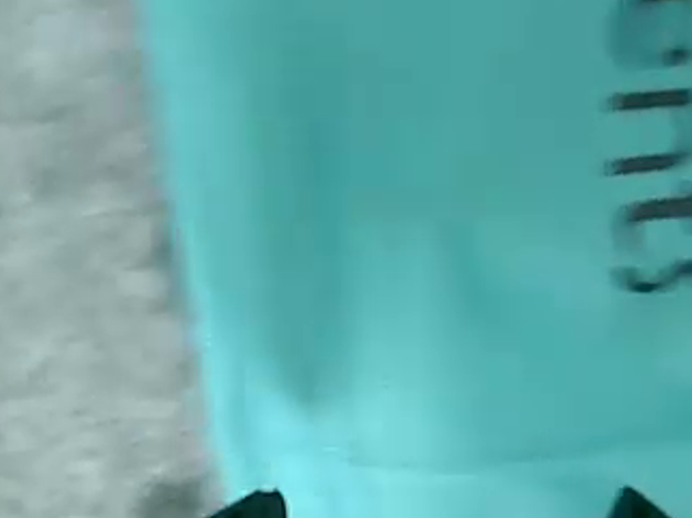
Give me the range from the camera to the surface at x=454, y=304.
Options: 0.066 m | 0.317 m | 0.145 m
0.145 m
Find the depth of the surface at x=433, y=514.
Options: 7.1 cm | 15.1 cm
15.1 cm
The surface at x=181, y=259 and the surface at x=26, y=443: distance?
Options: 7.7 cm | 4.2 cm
4.2 cm
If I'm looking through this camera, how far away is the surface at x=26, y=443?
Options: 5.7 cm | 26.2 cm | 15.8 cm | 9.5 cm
15.8 cm
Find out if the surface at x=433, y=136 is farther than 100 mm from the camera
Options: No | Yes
Yes
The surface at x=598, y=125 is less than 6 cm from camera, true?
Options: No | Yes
No
